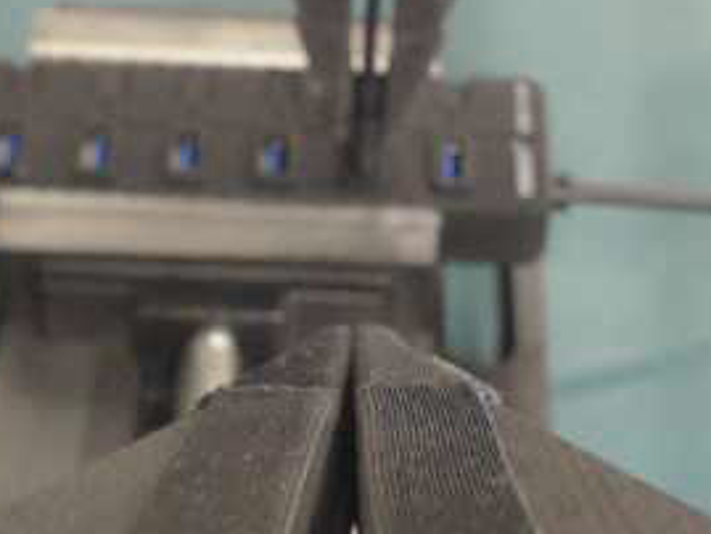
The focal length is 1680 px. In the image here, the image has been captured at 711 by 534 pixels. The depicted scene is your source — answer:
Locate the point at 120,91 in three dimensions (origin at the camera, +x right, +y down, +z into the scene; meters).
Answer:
(-0.053, -0.040, 0.380)

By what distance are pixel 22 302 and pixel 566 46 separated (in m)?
0.19

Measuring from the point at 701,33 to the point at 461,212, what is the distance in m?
0.16

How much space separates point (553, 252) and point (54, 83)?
0.13 m

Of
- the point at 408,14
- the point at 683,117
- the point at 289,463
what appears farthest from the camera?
the point at 683,117

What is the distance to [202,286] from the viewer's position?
35.3 centimetres

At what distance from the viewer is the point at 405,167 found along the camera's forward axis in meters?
0.37

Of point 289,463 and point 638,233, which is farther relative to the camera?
point 638,233

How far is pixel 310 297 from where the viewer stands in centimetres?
34.2

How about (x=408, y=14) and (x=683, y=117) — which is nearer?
(x=408, y=14)

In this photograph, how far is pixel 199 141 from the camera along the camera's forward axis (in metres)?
0.37

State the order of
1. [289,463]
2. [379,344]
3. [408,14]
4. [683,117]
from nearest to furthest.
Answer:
[289,463], [379,344], [408,14], [683,117]

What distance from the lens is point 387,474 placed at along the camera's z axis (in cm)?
7.7

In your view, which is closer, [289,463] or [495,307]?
[289,463]

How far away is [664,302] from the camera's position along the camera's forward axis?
0.42 metres

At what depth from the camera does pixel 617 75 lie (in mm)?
473

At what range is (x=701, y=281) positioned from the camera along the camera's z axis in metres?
0.42

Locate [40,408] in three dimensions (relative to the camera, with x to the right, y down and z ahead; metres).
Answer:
(-0.066, 0.030, 0.354)

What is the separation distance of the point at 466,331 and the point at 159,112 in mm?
91

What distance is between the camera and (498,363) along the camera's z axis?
39.3 centimetres

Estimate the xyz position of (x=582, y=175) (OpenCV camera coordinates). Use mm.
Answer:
(60, -24, 446)

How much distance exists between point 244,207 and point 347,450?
262 millimetres
